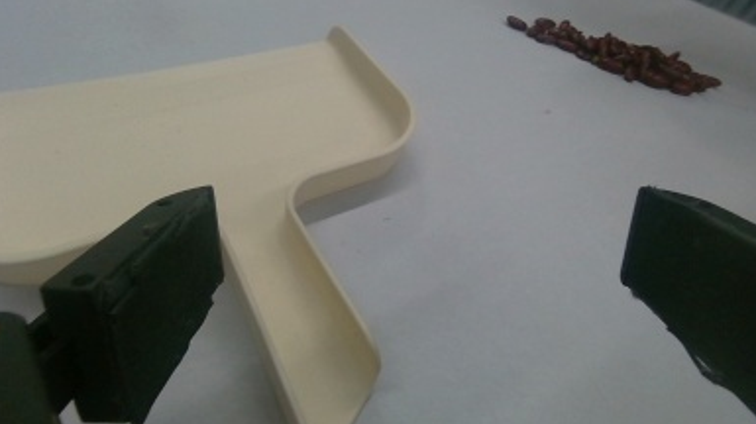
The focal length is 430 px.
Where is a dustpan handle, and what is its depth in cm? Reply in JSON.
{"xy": [299, 322], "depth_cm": 13.8}
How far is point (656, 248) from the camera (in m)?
0.08
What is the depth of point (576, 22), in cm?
32.5
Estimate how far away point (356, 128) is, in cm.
20.3
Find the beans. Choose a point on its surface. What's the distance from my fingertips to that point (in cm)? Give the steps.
Where the fingertips would meet: at (415, 203), depth ≈ 11.2 cm
Beans: at (613, 53), depth ≈ 28.9 cm
Ahead = object depth - fingertip depth = 28.9 - 11.2 = 17.7 cm
Right of the fingertips ≈ 15.1 cm
Down from the fingertips ≈ -9.9 cm
Distance = √(ahead² + right² + down²) = √(17.7² + 15.1² + (-9.9)²) = 25.3 cm
